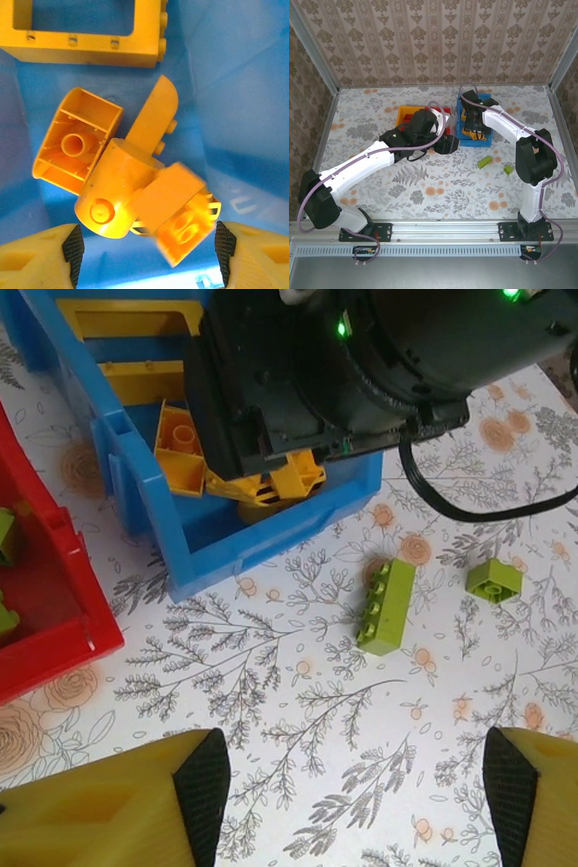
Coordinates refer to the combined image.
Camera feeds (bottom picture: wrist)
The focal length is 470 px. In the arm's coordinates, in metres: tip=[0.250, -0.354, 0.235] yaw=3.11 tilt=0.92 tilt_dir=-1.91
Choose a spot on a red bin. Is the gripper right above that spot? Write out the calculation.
Red bin: pixel (30, 652)
Going straight down, the gripper lands at: (219, 771)
Error right in the picture: about -0.103 m
Error up in the picture: about 0.053 m
Picture right, in the arm's axes = (cos(yaw), sin(yaw)) = (cos(3.11), sin(3.11)) = (-1.000, 0.032)
Picture up, in the arm's axes = (-sin(yaw), cos(yaw)) = (-0.032, -1.000)
Move = error right * picture right + error up * picture up = -0.103 * (-1.000, 0.032) + 0.053 * (-0.032, -1.000) = (0.101, -0.056) m
New position = tip + move = (0.250, -0.354) + (0.101, -0.056) = (0.351, -0.410) m
Distance to move = sqrt(0.101^2 + (-0.056)^2) = 0.115 m
Lined up (within 0.02 m)? 0.115 >= 0.02, so no
